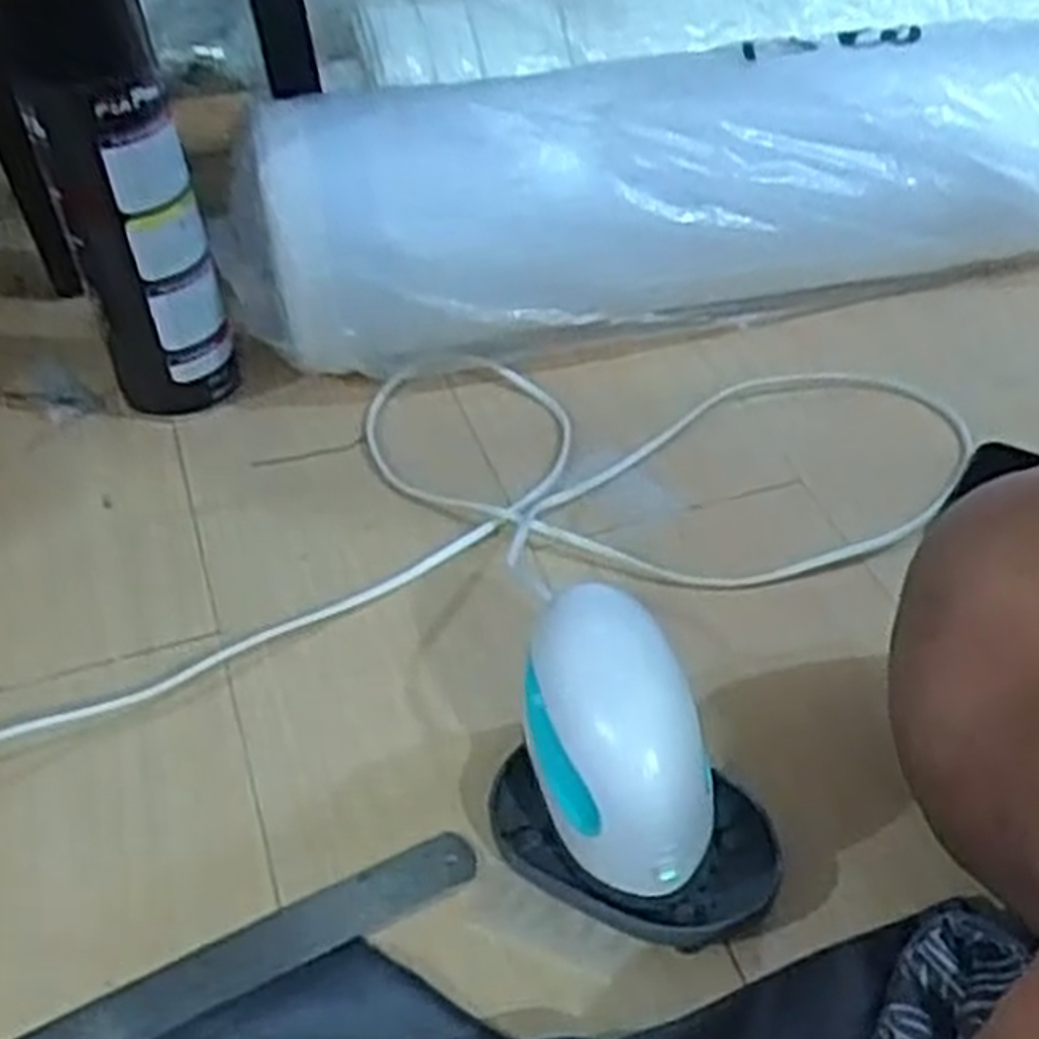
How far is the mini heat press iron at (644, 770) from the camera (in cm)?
44.0
